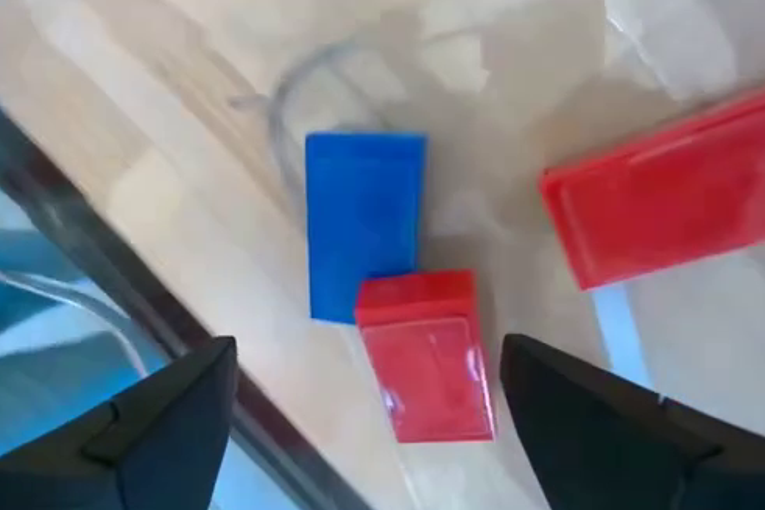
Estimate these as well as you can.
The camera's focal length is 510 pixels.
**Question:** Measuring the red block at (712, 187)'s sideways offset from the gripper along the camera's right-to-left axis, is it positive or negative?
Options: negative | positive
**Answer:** negative

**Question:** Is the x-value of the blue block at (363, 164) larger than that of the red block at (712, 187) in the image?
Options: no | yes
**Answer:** no

